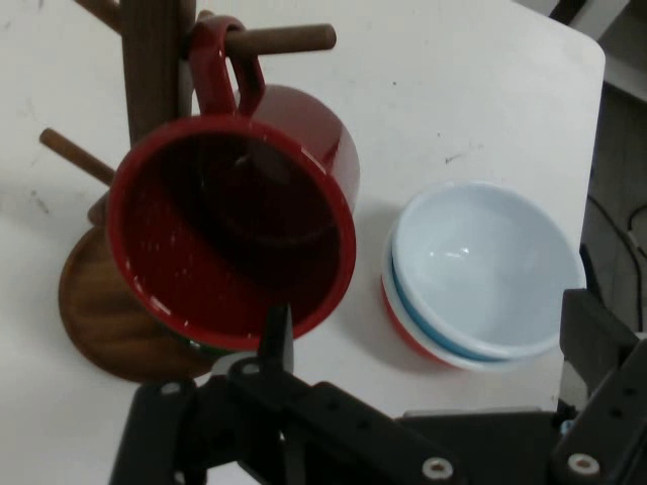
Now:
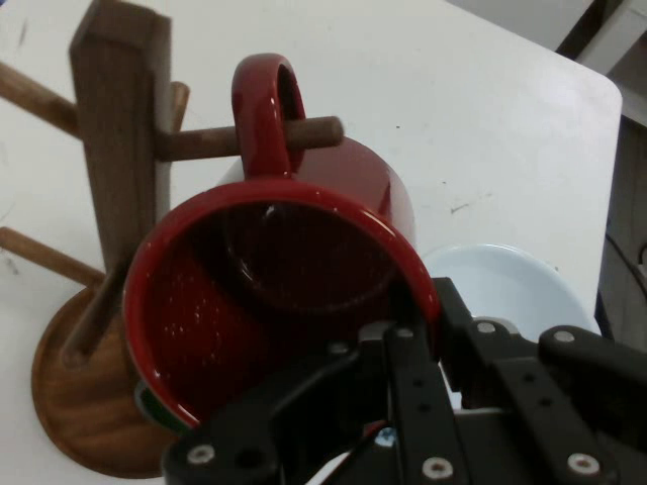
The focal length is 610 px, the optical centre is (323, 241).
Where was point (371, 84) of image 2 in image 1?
[369, 44]
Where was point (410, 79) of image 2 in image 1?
[406, 40]
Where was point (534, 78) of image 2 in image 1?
[523, 40]
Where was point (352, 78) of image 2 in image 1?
[351, 39]
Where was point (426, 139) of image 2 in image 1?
[421, 96]
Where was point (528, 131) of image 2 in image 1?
[517, 89]
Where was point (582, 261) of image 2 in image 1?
[567, 207]
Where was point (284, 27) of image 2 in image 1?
out of view
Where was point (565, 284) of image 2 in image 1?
[548, 216]
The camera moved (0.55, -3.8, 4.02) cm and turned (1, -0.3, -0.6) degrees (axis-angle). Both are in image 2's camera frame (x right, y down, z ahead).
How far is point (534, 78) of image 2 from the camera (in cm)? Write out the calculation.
In image 1: (523, 40)
Lens distortion: small
With the camera's turn undone = (523, 40) rotated by (-1, 0.3, 0.6) degrees = (527, 54)
Disparity in y = 54 - 78 = -24 px
Pixels from centre = 54 - 241 = -187 px
Depth = (focal length * move down - pixels from centre * move ahead) / disparity = (610 * (-3.8) - (-187) * 4.02) / (-24) = (-2318 - (-751.74)) / (-24) = -1566.26 / (-24) = 65.3 cm
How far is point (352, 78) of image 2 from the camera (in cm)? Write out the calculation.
In image 1: (351, 39)
Lens distortion: small
With the camera's turn undone = (351, 39) rotated by (-1, 0.3, 0.6) degrees = (356, 51)
Disparity in y = 51 - 78 = -27 px
Pixels from centre = 51 - 241 = -190 px
Depth = (focal length * move down - pixels from centre * move ahead) / disparity = (610 * (-3.8) - (-190) * 4.02) / (-27) = (-2318 - (-763.8)) / (-27) = -1554.2 / (-27) = 57.6 cm
